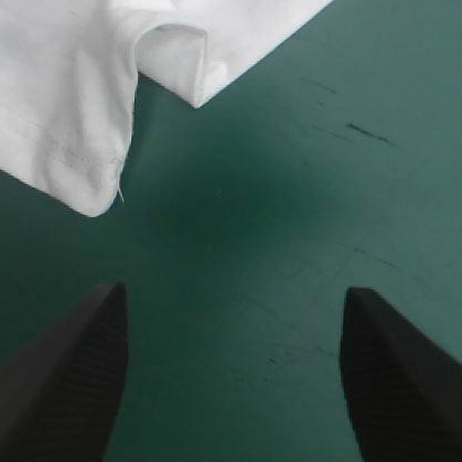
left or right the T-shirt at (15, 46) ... left
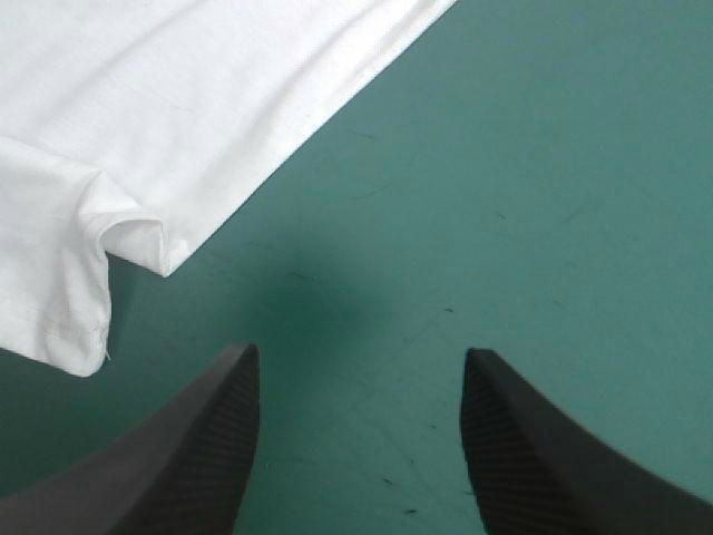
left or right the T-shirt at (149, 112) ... left
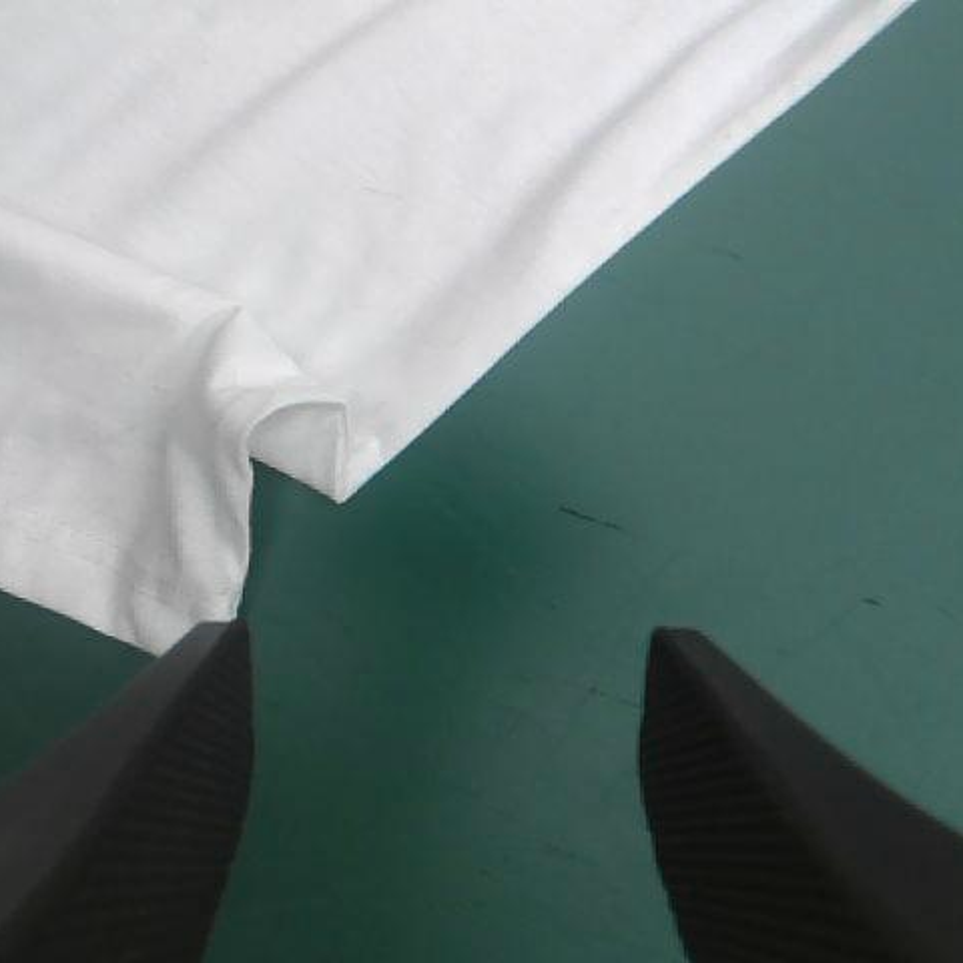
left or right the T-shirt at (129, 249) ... left
